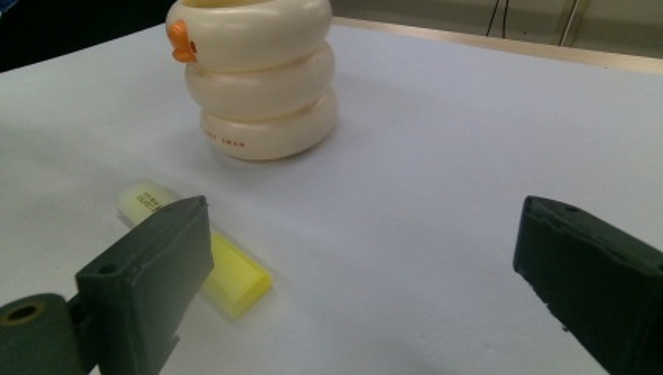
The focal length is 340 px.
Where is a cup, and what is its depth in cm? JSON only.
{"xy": [261, 74], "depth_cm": 19.6}
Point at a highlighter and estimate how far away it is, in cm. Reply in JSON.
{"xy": [222, 271], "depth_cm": 15.4}
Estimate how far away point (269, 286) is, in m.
0.16
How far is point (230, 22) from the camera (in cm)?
17.6
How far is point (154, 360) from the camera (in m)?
0.07
